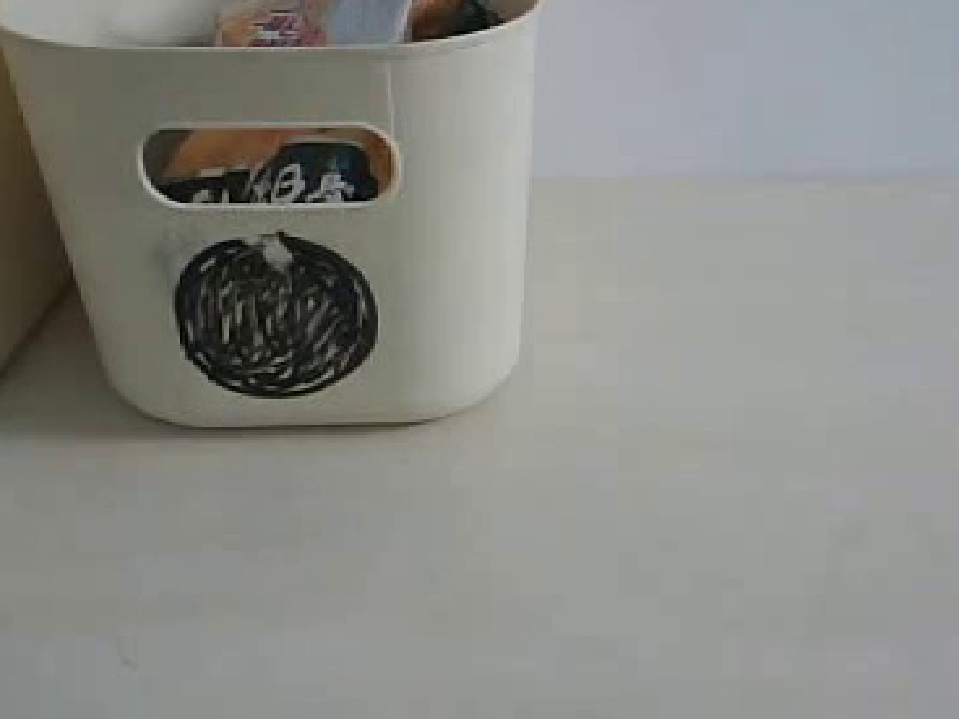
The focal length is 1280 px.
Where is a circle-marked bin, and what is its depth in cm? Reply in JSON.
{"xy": [371, 311], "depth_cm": 44.2}
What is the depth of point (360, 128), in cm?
42.5
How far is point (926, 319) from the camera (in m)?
0.551
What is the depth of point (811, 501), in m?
0.444
